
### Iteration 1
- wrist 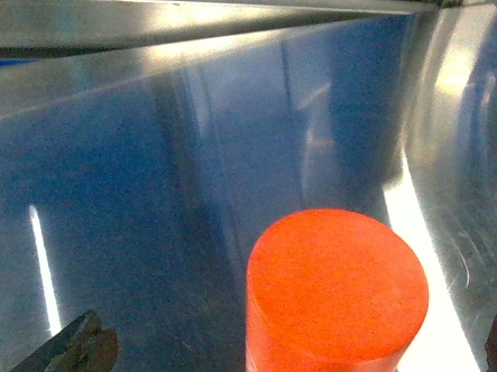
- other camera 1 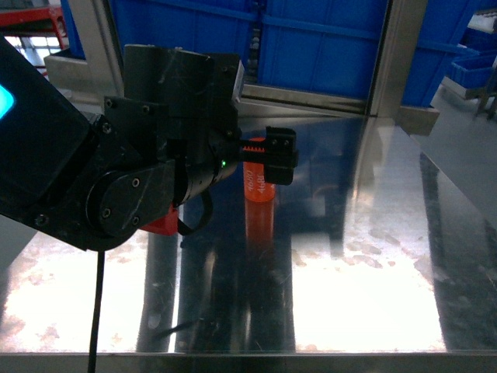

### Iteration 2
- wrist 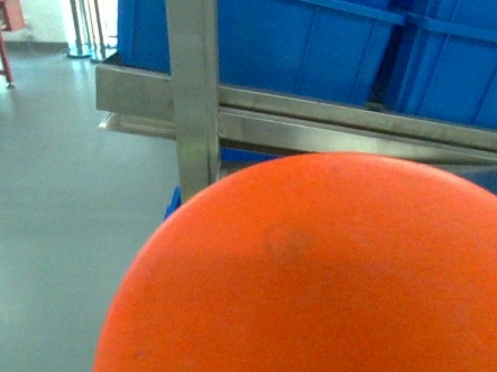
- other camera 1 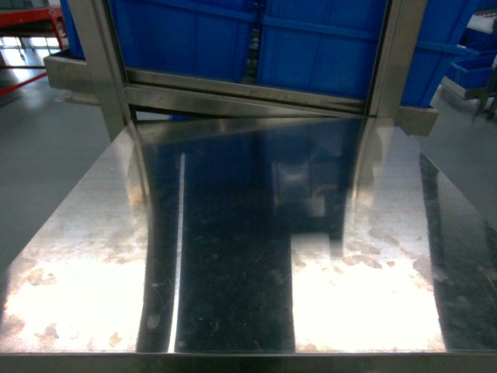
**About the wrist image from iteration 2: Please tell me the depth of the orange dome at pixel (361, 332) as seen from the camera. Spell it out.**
Six centimetres.

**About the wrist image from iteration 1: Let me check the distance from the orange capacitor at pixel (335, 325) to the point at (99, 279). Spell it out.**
Fifteen centimetres.

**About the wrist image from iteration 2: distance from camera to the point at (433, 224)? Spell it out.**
Seven centimetres.

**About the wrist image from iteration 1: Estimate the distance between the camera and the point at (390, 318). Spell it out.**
Ten centimetres.

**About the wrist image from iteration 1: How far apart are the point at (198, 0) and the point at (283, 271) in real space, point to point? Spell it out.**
Thirty-five centimetres.

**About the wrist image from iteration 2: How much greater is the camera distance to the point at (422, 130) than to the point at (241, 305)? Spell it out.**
Sixty-nine centimetres.

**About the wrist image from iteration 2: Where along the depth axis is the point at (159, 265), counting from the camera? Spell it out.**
Seven centimetres.

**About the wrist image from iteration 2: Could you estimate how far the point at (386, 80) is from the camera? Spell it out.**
Eighty-seven centimetres.

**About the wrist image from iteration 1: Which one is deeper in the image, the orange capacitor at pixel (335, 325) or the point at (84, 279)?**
The point at (84, 279).

